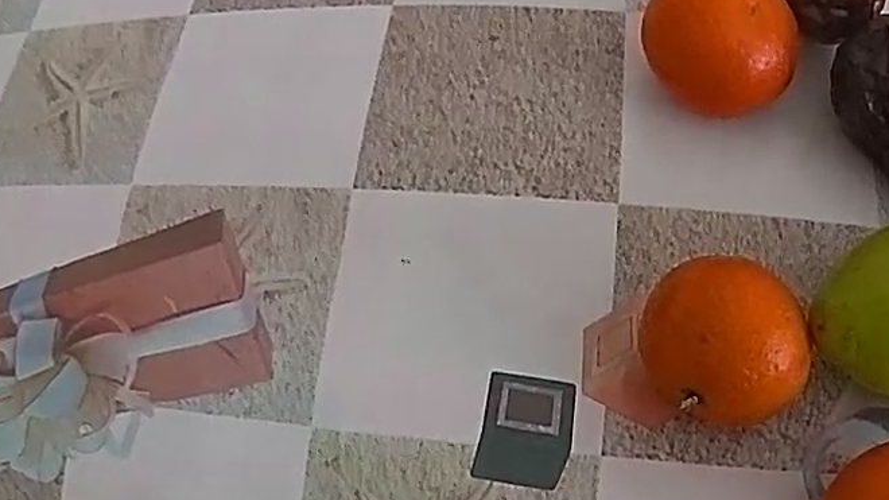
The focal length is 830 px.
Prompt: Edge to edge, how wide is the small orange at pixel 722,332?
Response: 1.4 in

